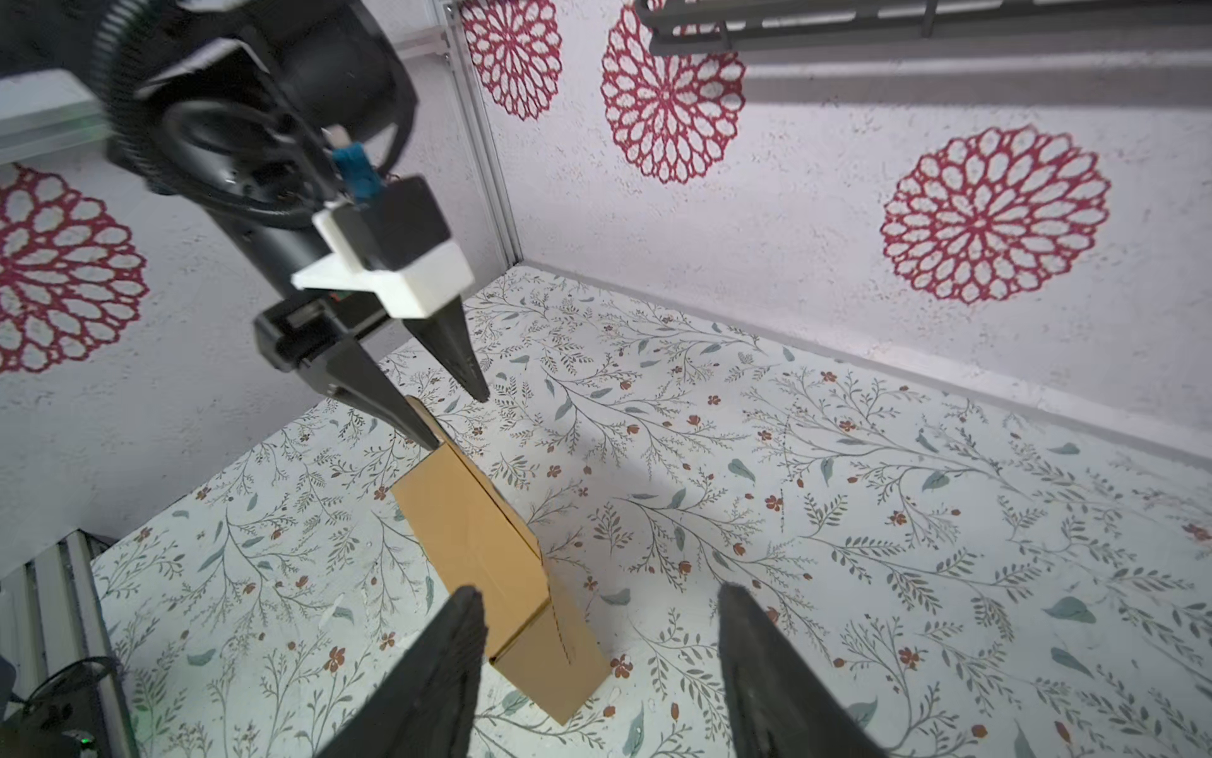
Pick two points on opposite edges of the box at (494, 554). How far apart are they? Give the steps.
Physical span ≈ 5.8 cm
Edge pixels: (444, 585), (532, 532)
Span in the image = √((532 − 444)² + (585 − 532)²) = 103 px
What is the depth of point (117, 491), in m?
0.55
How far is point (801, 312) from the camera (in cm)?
60.4
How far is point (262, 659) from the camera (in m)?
0.39
